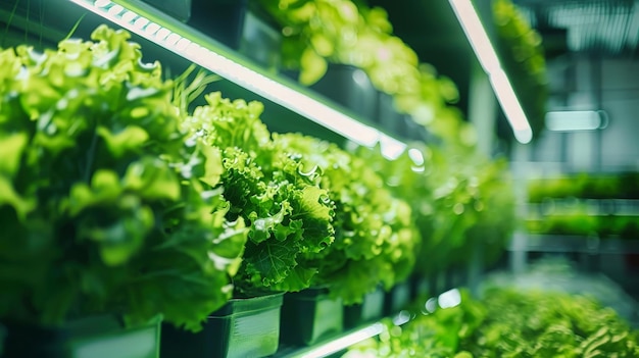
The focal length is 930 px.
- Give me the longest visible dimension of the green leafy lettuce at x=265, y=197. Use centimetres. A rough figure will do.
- 23 centimetres.
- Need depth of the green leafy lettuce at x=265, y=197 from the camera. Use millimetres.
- 1013 millimetres.
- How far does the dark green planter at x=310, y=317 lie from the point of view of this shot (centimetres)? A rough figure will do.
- 113 centimetres.
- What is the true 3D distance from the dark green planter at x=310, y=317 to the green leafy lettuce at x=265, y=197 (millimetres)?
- 195 millimetres.
